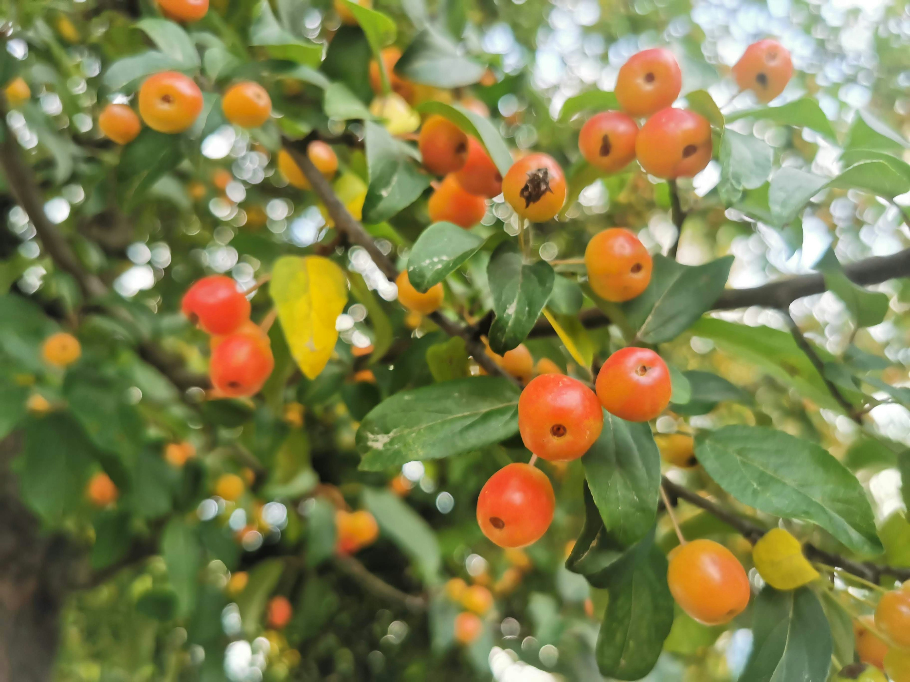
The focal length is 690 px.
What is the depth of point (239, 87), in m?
0.202
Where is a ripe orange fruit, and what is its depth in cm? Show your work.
Location: (169, 102)
Edges: (139, 99), (201, 105)
Apparent span = sqrt((201 - 139)^2 + (105 - 99)^2) = 62 px
Physical span ≈ 1.8 cm
Distance = focal length * physical span / apparent span = 690 * 1.8 / 62 = 20.0 cm
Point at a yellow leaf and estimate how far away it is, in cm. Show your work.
Location: (308, 307)
Edges: (304, 257), (315, 377)
Apparent span = sqrt((315 - 304)^2 + (377 - 257)^2) = 121 px
Physical span ≈ 3.4 cm
Distance = focal length * physical span / apparent span = 690 * 3.4 / 121 = 19.4 cm
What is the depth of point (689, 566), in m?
0.164
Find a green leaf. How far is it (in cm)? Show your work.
Location: (790, 480)
Edges: (699, 435), (881, 544)
Apparent span = sqrt((881 - 699)^2 + (544 - 435)^2) = 212 px
Physical span ≈ 4.8 cm
Distance = focal length * physical span / apparent span = 690 * 4.8 / 212 = 15.6 cm
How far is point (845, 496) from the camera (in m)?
0.152
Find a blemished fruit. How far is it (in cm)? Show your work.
Location: (559, 417)
Edges: (533, 378), (582, 454)
Apparent span = sqrt((582 - 533)^2 + (454 - 378)^2) = 90 px
Physical span ≈ 1.9 cm
Distance = focal length * physical span / apparent span = 690 * 1.9 / 90 = 14.6 cm
